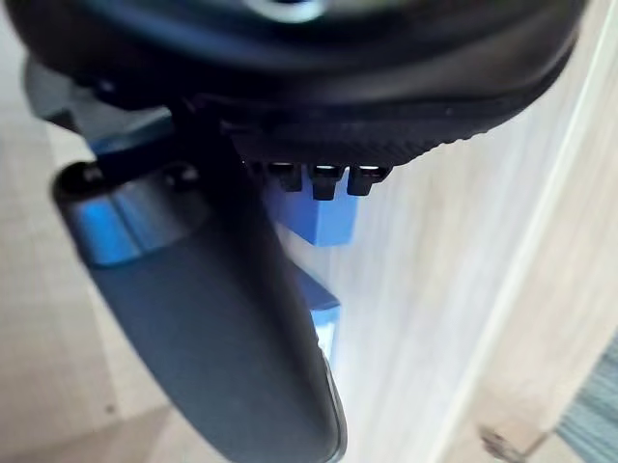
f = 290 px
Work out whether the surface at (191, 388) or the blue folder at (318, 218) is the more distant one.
blue folder at (318, 218)
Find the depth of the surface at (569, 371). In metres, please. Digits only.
0.480
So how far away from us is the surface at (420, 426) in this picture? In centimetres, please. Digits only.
22.0
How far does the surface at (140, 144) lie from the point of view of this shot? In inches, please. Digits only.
1.9
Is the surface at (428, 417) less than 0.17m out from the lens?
no
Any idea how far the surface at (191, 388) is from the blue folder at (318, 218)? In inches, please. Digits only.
5.6
